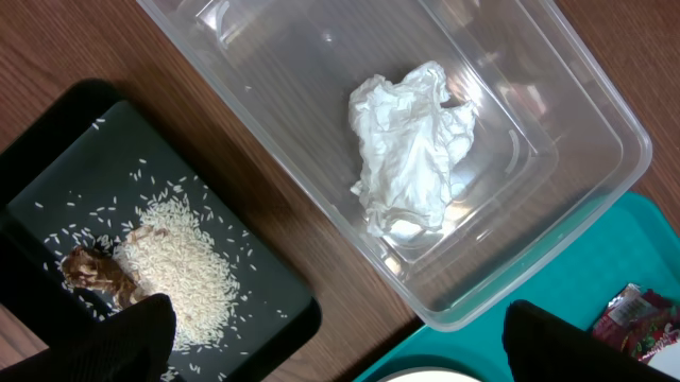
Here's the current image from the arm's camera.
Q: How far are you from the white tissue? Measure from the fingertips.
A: 0.191 m
